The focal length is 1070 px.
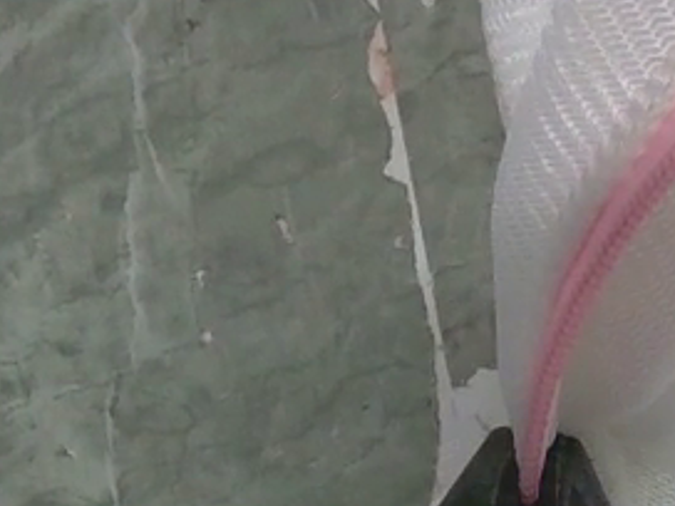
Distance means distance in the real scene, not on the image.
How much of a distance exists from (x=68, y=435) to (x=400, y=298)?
51mm

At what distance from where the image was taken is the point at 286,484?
6.70 inches

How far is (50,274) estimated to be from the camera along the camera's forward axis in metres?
0.159

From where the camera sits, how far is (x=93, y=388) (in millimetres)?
163

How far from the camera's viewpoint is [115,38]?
15.4 centimetres

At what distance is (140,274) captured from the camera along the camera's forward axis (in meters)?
0.161

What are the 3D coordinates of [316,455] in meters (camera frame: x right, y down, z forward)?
(-0.003, 0.032, 0.170)

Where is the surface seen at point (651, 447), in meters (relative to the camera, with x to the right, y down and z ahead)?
(0.047, 0.029, 0.154)

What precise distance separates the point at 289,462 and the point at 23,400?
1.50 inches

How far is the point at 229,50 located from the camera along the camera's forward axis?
0.156 m

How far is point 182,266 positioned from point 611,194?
0.067 m

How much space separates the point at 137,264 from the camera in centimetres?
16.0

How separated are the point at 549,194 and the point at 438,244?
43 mm

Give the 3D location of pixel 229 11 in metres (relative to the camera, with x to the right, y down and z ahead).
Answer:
(-0.014, -0.033, 0.155)

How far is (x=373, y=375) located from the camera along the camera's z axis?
0.169 meters

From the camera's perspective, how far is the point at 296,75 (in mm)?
158

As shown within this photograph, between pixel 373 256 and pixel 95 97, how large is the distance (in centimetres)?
4.4

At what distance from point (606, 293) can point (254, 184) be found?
0.188ft
